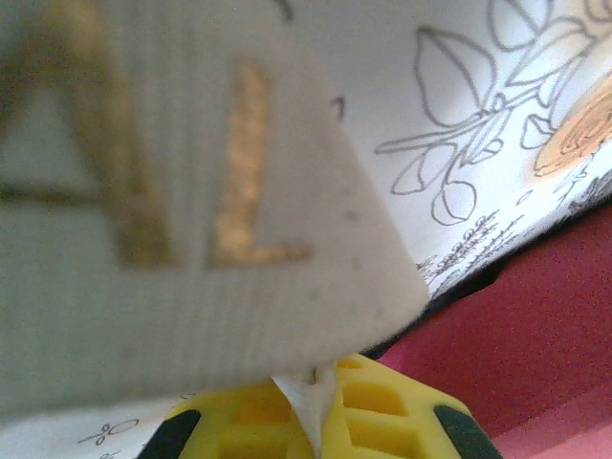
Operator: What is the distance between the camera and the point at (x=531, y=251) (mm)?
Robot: 126 millimetres.
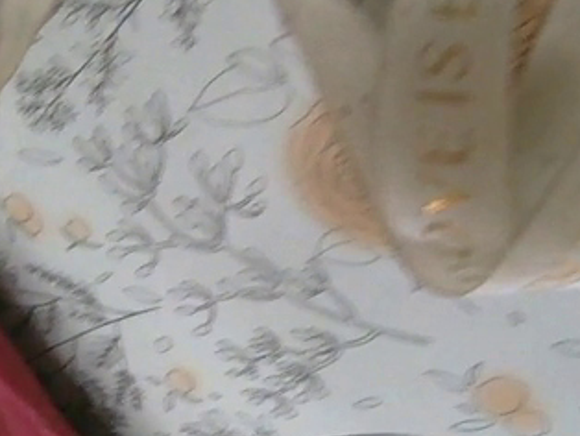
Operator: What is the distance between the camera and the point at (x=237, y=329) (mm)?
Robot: 199 millimetres.
